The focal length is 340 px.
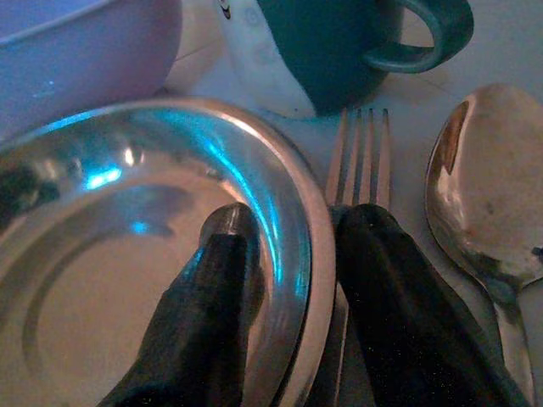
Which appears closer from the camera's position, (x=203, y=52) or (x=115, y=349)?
(x=115, y=349)

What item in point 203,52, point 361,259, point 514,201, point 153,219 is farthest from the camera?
point 203,52

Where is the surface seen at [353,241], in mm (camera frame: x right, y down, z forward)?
(19, 10, 80)

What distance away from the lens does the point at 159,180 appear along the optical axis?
0.476ft

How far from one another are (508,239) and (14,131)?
0.623ft

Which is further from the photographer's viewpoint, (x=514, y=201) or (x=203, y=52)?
(x=203, y=52)

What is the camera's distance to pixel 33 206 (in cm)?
14.5

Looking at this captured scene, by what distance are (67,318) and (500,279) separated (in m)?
0.138

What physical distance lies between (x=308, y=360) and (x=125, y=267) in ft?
0.279

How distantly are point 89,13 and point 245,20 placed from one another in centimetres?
6.4

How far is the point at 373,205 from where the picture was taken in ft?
0.284

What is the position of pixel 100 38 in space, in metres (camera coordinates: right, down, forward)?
(-0.074, -0.069, 0.147)

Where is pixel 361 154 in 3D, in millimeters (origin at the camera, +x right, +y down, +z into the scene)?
(36, -18, 139)

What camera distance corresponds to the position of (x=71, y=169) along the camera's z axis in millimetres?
151

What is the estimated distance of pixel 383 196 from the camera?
0.397ft

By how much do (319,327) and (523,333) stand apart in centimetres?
5.6

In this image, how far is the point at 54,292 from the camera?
12.4 cm

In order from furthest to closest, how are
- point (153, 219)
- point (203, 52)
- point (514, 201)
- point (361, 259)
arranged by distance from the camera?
point (203, 52)
point (153, 219)
point (514, 201)
point (361, 259)

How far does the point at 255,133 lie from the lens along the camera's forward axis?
0.114 metres

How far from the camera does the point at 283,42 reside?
136 millimetres

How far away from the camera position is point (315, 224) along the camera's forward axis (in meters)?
0.089

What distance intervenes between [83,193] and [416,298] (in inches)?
5.53

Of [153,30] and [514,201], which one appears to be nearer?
[514,201]
